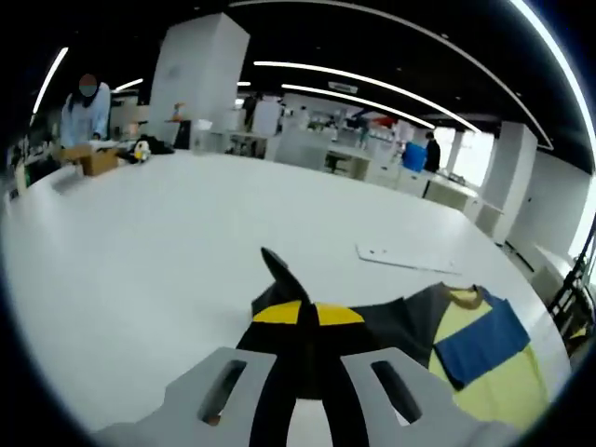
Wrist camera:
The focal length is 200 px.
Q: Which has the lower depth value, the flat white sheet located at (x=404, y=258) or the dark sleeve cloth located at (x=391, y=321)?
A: The dark sleeve cloth
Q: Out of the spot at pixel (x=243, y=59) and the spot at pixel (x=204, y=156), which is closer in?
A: The spot at pixel (x=204, y=156)
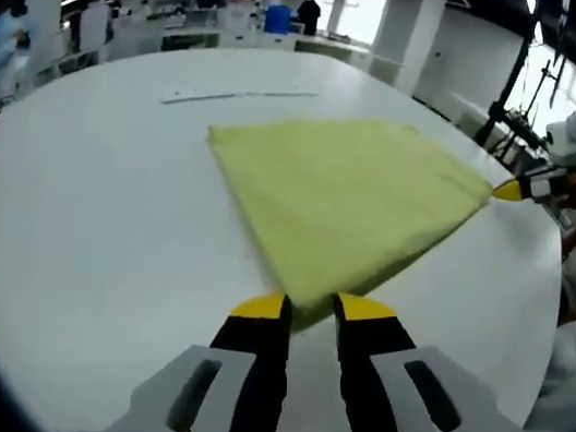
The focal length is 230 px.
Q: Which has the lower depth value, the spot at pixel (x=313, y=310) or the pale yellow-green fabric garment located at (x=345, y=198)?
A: The spot at pixel (x=313, y=310)
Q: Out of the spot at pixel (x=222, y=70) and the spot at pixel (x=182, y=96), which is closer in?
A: The spot at pixel (x=182, y=96)
